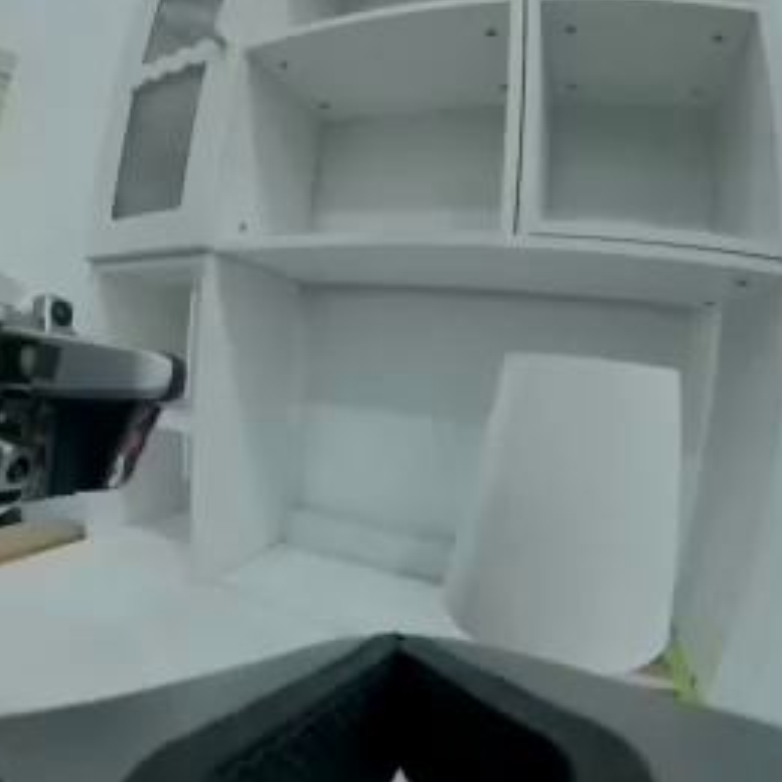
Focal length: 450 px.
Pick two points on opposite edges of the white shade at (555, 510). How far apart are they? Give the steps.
Physical size: about 12.2 cm
Opposite edges: (473, 501), (677, 525)
Size in pixels = sqrt((677 - 473)^2 + (525 - 501)^2) = 205 px
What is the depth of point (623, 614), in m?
0.23
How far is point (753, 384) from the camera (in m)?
0.48
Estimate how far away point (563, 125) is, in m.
0.65
